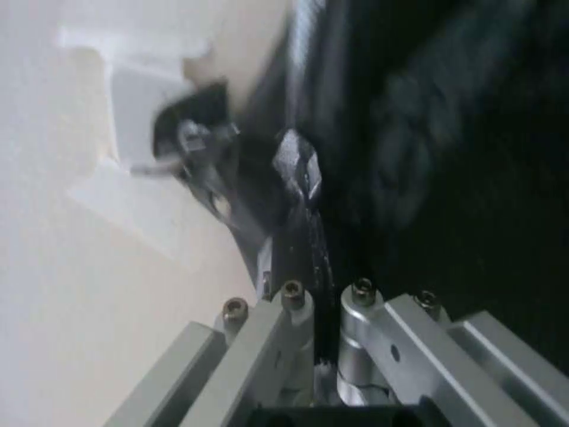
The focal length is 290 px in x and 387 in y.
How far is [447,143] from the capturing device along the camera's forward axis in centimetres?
14.5

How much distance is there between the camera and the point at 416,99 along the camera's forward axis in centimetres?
14.0

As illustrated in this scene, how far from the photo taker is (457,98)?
0.14 m

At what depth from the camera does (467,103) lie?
0.453 ft

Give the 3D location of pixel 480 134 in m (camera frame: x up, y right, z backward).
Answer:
(0.029, 0.097, -0.142)

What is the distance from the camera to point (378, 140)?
144mm

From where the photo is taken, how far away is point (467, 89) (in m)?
0.14

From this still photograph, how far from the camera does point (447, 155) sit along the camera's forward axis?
14.6 centimetres

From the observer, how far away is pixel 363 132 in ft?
0.47

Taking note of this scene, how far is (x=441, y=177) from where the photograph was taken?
148 mm
